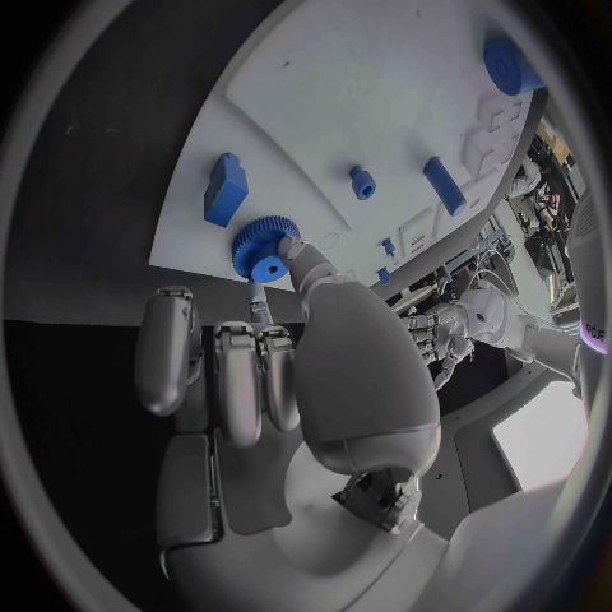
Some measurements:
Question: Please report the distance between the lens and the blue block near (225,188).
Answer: Roughly 60 mm

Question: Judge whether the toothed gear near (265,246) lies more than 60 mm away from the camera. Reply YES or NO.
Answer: YES

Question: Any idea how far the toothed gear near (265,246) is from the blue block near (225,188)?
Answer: Roughly 62 mm

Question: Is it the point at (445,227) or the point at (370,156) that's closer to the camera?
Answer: The point at (370,156)

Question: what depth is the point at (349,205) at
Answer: Roughly 117 mm

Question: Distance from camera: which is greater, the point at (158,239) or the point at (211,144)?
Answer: The point at (158,239)

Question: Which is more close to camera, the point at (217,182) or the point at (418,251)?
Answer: The point at (217,182)

